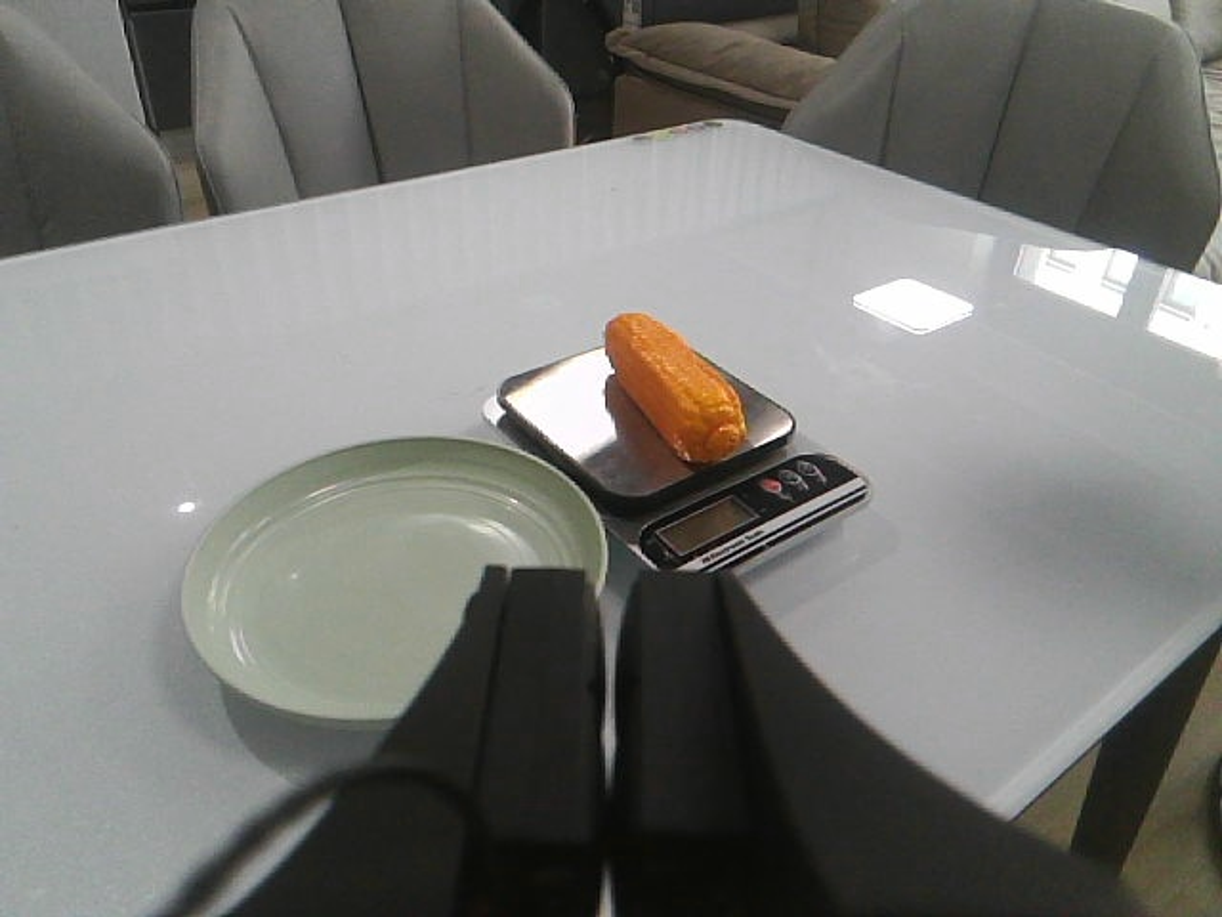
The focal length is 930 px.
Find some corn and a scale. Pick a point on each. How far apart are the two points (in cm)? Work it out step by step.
Corn: at (690, 402), depth ≈ 48.9 cm
Scale: at (684, 516), depth ≈ 49.0 cm
Gap across the image ≈ 6.0 cm
Depth gap = 49.0 - 48.9 = 0.1 cm
Straight-line distance = sqrt(gap across the image^2 + depth gap^2) = sqrt(6.0^2 + 0.1^2) = 6.0 cm
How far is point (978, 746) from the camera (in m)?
0.407
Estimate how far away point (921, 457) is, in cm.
58.4
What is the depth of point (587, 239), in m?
0.857
